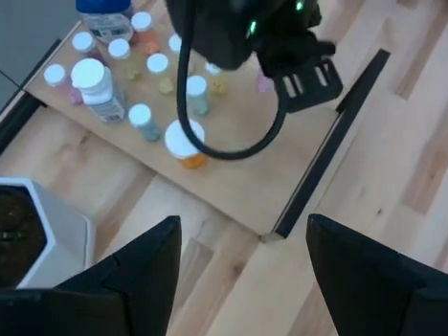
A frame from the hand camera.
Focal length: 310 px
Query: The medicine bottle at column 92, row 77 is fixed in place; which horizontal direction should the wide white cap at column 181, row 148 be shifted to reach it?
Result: left
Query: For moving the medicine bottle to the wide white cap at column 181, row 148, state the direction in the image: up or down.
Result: down
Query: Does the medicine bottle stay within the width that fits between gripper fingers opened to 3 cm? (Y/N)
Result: N
